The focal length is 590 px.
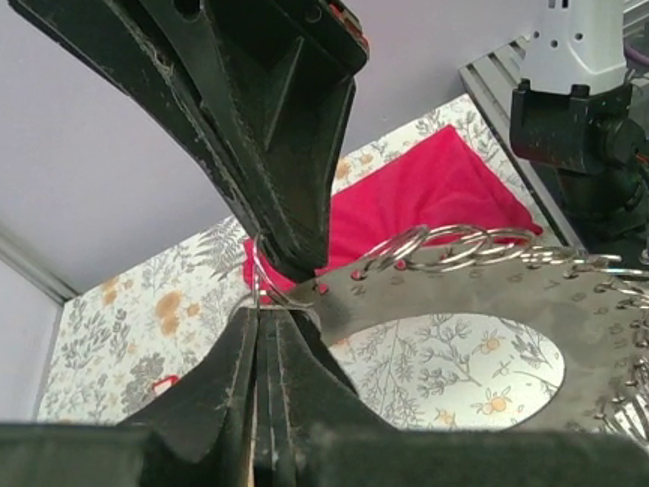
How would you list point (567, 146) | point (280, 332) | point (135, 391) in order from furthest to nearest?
1. point (135, 391)
2. point (567, 146)
3. point (280, 332)

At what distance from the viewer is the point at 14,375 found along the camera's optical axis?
32.36 inches

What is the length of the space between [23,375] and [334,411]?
0.898 meters

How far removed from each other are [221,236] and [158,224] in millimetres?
142

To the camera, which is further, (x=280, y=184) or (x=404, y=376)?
(x=404, y=376)

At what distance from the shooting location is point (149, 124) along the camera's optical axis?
31.63 inches

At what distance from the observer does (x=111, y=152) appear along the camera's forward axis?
82.3 centimetres

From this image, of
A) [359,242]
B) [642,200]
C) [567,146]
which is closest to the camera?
[567,146]

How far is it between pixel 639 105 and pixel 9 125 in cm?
77.4

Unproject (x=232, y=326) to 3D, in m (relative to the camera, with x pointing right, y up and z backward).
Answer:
(-0.020, -0.018, -0.126)

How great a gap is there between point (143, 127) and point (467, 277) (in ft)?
2.373

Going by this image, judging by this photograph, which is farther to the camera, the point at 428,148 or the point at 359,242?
the point at 428,148

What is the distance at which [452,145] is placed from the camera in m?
0.709

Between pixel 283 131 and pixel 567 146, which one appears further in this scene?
pixel 567 146

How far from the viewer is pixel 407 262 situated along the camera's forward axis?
6.48 inches

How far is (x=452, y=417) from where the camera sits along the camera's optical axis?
511 mm

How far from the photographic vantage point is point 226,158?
0.160 meters

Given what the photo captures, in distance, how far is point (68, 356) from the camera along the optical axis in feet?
2.749

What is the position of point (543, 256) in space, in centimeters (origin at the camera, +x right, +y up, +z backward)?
(6.1, -0.4, -16.9)

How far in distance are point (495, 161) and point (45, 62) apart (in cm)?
56.9

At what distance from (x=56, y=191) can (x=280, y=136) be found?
785 millimetres

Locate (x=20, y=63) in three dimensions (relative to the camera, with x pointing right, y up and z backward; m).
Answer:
(-0.392, 0.232, -0.718)

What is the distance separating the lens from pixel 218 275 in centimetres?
78.8
